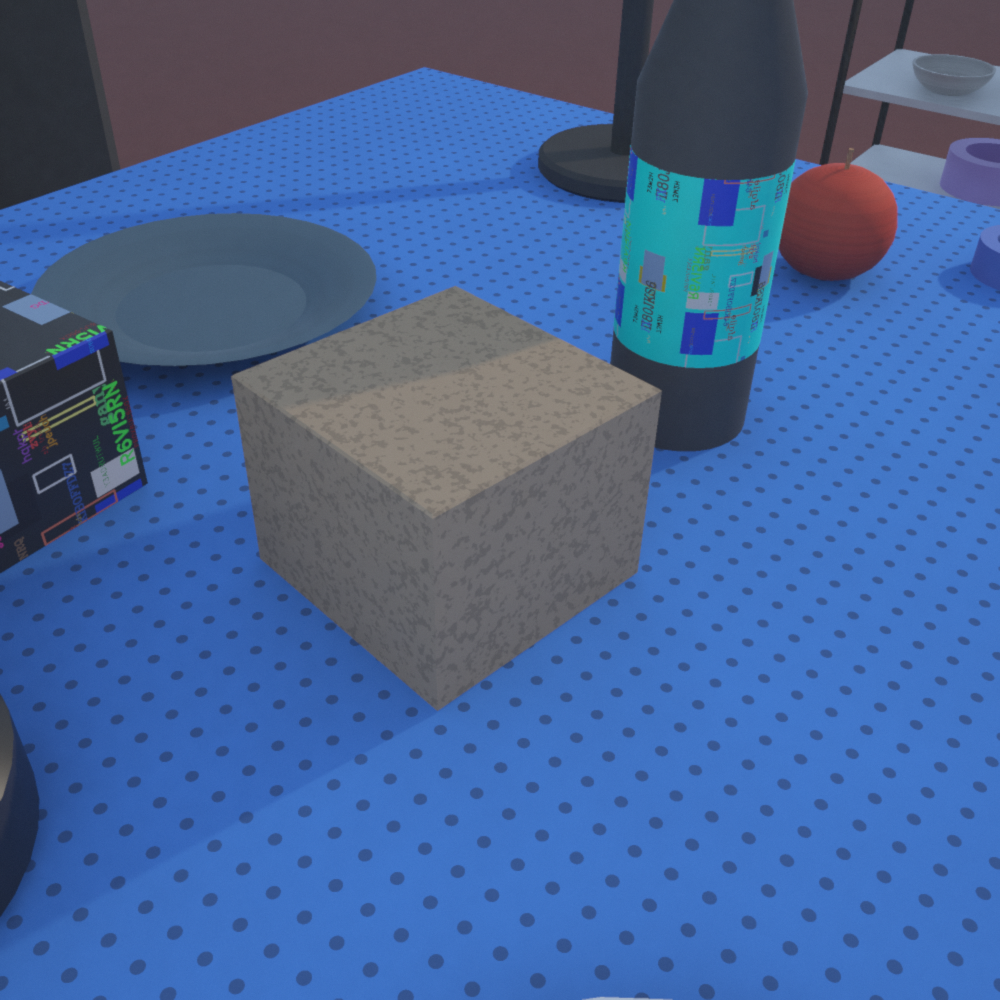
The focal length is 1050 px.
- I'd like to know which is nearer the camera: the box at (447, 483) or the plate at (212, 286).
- the box
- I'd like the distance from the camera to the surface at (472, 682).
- 328 mm
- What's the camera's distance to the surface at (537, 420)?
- 312 mm
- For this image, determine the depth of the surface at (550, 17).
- 3654 mm
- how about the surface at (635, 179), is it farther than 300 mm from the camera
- yes
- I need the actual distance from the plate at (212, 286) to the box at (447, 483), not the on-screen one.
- 301 mm
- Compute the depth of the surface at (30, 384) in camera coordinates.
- 349 mm
